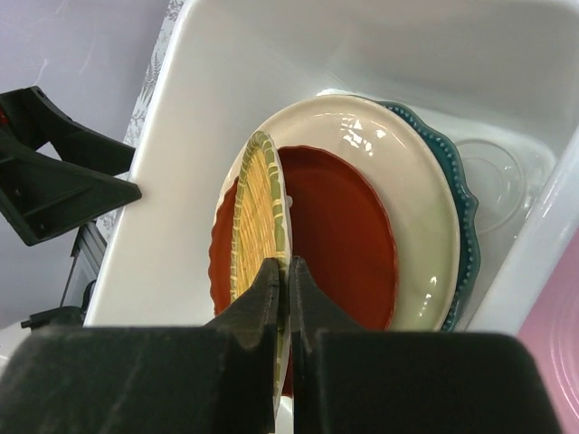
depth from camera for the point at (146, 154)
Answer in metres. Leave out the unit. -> 0.28
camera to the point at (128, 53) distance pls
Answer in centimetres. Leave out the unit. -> 65
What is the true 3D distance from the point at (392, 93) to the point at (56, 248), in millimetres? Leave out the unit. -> 770
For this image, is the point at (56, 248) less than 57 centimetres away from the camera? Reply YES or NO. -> NO
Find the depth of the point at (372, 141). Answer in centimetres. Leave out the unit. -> 23
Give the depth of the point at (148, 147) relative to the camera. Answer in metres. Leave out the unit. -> 0.28
